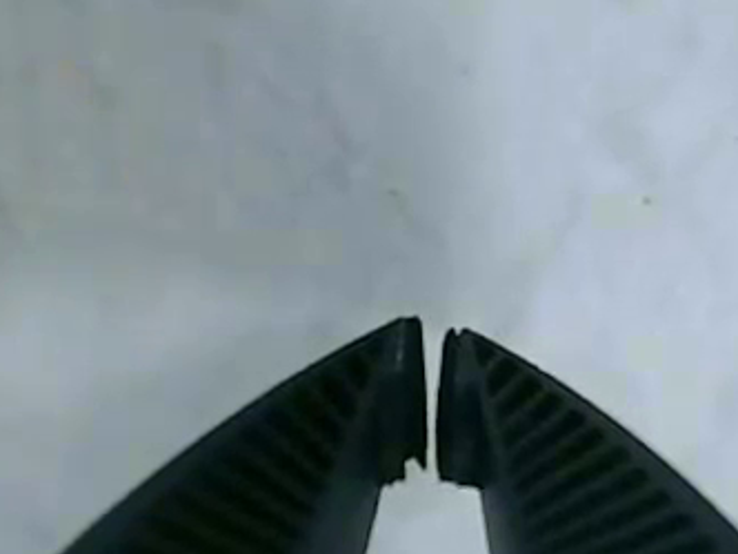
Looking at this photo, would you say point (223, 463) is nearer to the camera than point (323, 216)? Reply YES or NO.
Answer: YES
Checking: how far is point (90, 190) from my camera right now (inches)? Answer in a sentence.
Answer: It's 5 inches away.
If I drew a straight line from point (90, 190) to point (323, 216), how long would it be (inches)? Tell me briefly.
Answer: Best guess: 1 inch.
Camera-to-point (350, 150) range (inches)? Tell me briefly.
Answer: Somewhere near 5 inches.
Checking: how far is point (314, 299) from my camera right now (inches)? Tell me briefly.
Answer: Estimated at 5 inches.
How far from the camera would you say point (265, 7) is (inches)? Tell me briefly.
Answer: 5 inches from the camera.
